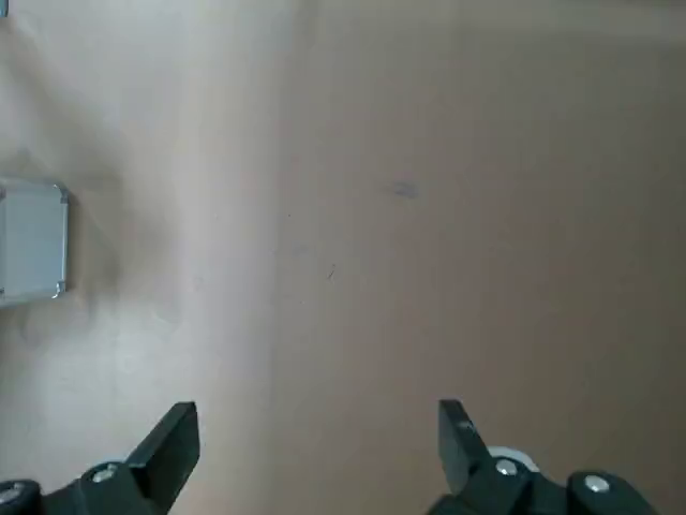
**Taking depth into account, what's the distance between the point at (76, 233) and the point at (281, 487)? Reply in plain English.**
Measured in 3D, the distance from the point at (76, 233) to the point at (281, 487) is 18.9 inches.

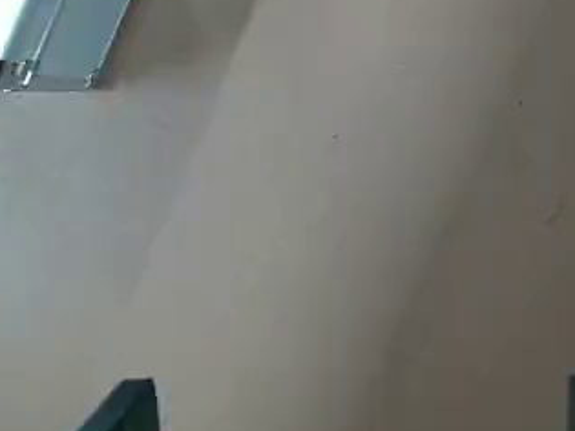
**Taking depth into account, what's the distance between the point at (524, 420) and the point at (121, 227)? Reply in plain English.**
Measured in 3D, the distance from the point at (524, 420) to the point at (121, 227) is 14.9 inches.

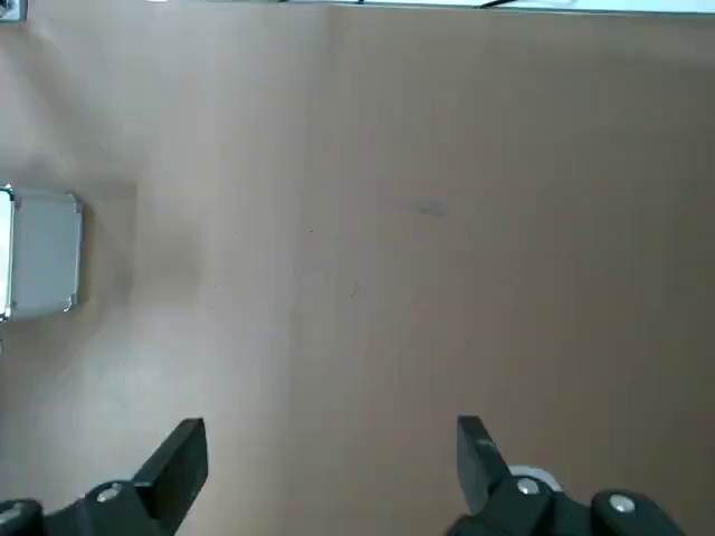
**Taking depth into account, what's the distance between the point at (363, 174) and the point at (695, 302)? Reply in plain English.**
Measured in 3D, the distance from the point at (363, 174) to the point at (695, 302) is 18.2 inches.

